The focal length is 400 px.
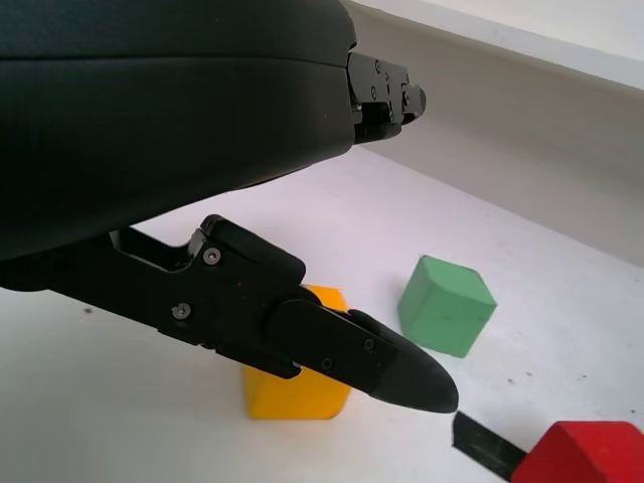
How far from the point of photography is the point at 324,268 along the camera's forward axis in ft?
1.113

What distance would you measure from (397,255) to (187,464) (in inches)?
11.03

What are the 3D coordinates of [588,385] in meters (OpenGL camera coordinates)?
(0.198, -0.110, -0.291)

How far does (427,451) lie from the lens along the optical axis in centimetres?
20.0

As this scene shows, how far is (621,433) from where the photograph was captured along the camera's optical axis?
0.582 feet

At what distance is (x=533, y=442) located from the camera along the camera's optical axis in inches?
8.91

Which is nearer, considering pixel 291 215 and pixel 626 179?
pixel 291 215

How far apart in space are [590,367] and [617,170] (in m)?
0.334

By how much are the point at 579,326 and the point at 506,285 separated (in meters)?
0.072

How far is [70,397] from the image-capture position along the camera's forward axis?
0.174 m

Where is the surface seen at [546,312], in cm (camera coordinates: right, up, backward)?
(21.5, -7.0, -37.3)

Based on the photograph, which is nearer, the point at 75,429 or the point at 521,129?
the point at 75,429

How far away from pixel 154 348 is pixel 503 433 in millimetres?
203

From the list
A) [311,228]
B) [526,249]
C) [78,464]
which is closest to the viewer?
[78,464]

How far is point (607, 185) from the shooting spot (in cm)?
53.4

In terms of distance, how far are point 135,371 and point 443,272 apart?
0.659ft

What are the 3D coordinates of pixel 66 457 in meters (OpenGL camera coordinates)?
(-0.100, -0.085, -0.153)

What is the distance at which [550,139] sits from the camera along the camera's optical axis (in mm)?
553

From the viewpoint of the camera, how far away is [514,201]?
2.010 feet

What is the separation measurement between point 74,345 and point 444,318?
0.713 feet

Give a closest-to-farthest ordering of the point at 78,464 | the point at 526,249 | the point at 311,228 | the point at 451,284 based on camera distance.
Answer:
the point at 78,464, the point at 451,284, the point at 311,228, the point at 526,249

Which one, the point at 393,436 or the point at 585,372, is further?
the point at 585,372

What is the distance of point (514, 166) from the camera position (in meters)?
0.594
